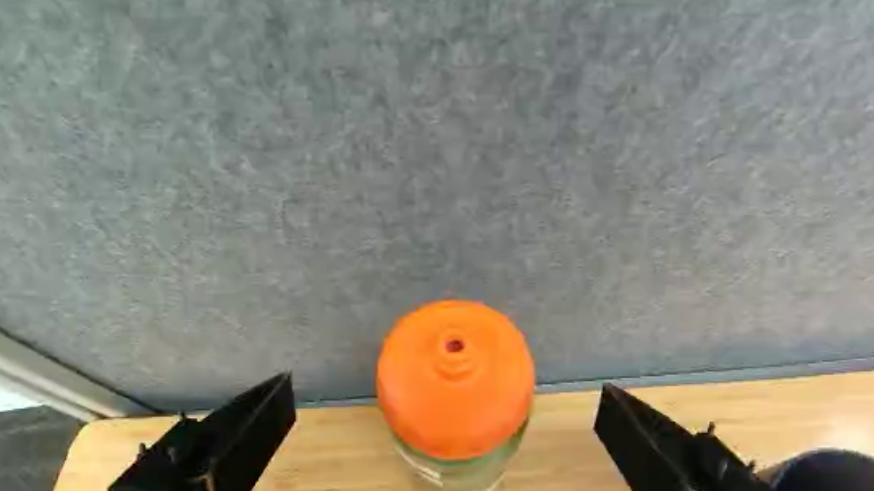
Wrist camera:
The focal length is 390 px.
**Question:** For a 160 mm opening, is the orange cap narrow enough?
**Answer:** Yes.

